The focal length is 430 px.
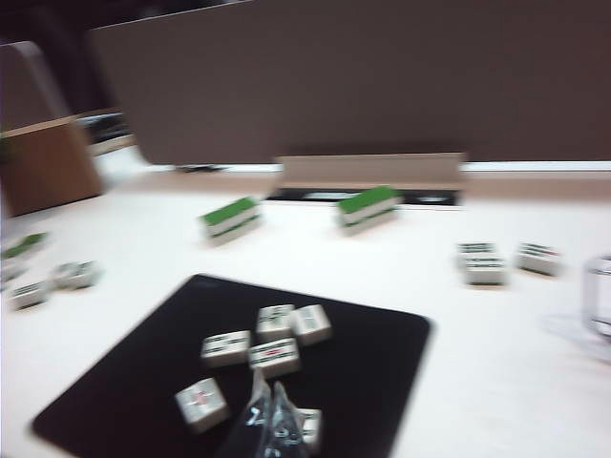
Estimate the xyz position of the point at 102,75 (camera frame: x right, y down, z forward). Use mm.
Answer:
(-464, -338, 971)

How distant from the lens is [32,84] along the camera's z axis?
3.634 feet

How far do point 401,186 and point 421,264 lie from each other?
0.840ft

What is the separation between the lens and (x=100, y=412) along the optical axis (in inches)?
17.84

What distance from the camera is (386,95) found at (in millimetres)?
770

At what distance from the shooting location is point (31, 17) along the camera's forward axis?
1.19 metres

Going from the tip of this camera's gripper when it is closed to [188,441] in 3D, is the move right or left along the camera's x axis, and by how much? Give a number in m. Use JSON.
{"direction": "left", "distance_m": 0.105}

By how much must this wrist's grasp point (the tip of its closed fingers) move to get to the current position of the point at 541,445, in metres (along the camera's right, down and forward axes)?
(0.193, 0.137, 0.252)

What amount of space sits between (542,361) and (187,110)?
2.668 ft

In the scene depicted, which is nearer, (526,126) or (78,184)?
(526,126)

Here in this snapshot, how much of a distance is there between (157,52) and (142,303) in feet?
1.77

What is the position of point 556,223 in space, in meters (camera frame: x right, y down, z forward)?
(0.344, -0.006, 0.613)

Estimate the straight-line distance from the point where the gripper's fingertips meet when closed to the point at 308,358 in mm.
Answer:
386

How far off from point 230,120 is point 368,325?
592 millimetres

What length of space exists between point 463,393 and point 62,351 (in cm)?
48.1

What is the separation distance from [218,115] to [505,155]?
22.49 inches

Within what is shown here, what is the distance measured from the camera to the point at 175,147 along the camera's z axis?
3.351 ft

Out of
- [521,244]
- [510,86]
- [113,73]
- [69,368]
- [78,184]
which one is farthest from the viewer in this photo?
[78,184]

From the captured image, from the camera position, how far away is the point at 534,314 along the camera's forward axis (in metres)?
0.47

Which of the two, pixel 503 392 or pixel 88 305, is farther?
pixel 88 305

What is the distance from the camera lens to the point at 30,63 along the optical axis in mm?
1079

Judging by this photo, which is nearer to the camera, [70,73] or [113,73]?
[113,73]

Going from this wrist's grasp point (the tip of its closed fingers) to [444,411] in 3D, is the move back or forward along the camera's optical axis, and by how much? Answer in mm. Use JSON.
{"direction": "forward", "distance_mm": 293}

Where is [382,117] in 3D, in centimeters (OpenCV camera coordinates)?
(13.1, -20.2, 79.7)

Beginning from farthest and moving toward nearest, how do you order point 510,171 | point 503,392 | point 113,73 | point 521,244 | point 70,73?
point 70,73 > point 113,73 > point 510,171 > point 521,244 > point 503,392

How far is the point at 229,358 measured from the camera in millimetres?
472

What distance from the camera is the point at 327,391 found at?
427mm
